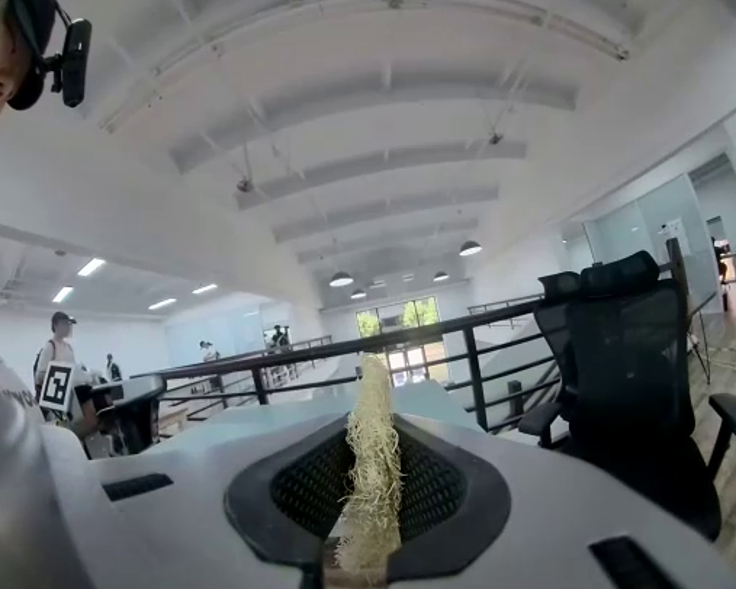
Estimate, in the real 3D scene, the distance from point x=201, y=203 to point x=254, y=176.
The distance is about 0.92 metres.

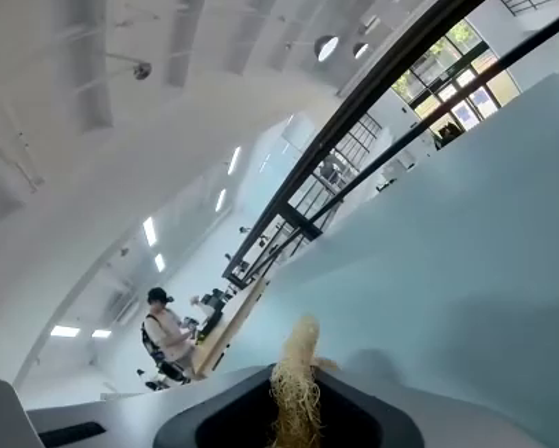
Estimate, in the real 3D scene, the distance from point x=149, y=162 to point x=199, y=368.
The distance is about 2.59 metres.

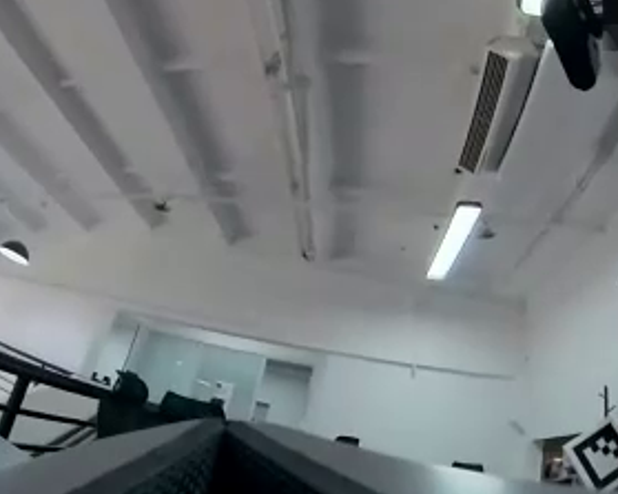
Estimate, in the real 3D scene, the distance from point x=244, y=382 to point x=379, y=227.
The distance is about 3.54 metres.

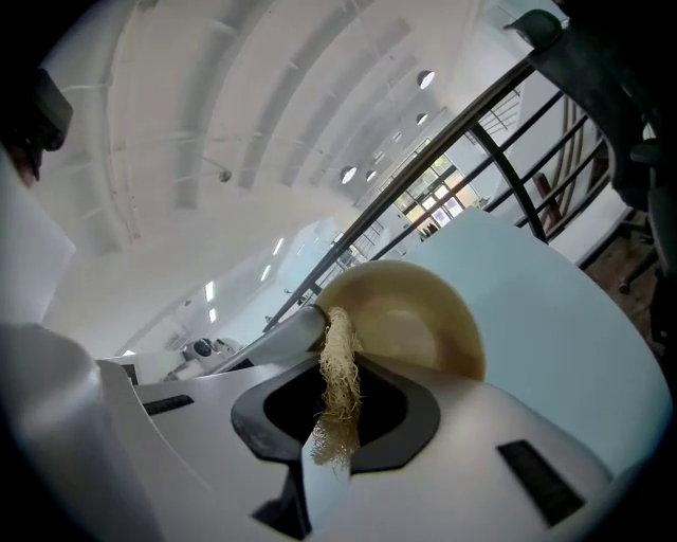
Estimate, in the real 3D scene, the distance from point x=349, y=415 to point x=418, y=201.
The distance is about 7.70 metres.

